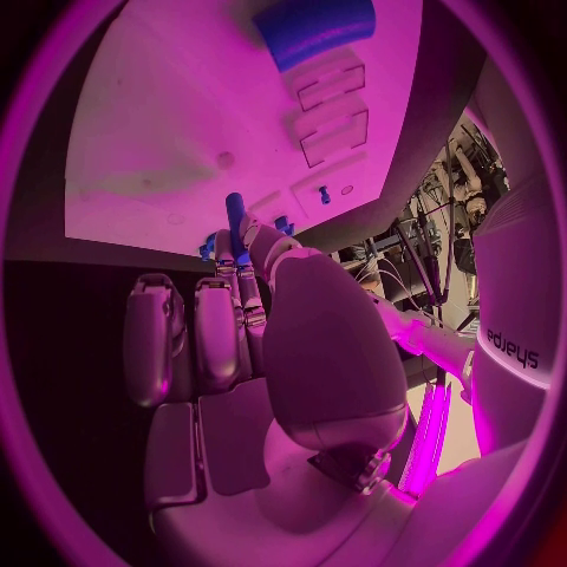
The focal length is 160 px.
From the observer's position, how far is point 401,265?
1203mm

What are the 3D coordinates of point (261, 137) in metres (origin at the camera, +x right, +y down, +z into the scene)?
(-0.017, -0.109, 0.125)

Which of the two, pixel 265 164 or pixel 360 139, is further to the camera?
pixel 265 164

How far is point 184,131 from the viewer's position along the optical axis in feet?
0.300

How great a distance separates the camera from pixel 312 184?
0.670 ft

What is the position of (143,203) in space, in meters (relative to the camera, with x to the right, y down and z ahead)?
(-0.152, -0.071, 0.131)

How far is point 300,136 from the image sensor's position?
11.7 centimetres

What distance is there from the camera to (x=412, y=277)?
3.744 ft

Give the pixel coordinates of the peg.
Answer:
[235, 219]

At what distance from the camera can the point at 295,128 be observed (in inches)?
4.72

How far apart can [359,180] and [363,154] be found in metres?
0.055

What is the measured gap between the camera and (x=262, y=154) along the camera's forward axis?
5.64 inches

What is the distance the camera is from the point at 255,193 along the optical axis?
0.647ft

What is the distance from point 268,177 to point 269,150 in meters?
0.037

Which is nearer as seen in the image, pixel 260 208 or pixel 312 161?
pixel 312 161

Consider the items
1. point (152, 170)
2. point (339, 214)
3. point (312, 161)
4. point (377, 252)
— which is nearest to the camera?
point (152, 170)

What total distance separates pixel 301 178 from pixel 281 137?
6.9cm

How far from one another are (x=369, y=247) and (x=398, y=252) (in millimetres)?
328
